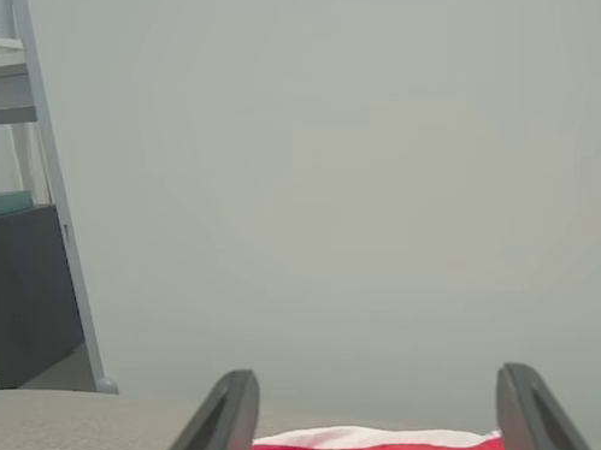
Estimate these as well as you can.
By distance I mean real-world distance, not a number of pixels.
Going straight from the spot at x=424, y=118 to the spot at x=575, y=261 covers 0.24 metres.
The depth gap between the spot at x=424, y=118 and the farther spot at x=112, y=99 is 0.18 metres.
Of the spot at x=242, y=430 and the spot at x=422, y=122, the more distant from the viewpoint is the spot at x=422, y=122.
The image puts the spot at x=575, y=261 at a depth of 0.65 metres.
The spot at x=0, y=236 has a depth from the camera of 1.63 metres.
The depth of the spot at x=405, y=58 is 0.70 metres.
